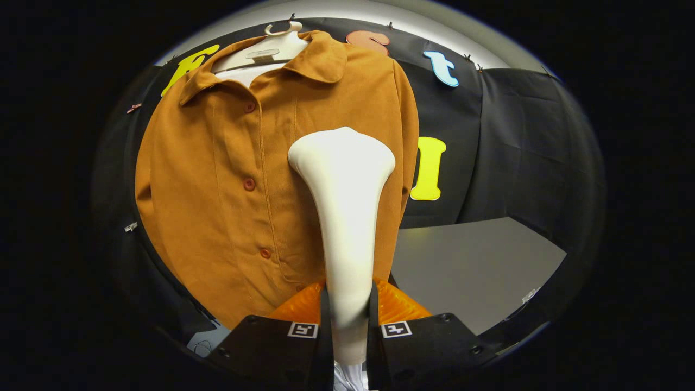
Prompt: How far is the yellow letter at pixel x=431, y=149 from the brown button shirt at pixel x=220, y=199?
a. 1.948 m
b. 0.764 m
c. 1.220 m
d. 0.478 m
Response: b

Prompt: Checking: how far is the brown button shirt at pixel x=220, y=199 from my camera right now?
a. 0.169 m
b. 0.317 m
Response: a

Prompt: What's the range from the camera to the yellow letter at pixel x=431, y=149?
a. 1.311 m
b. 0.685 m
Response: b

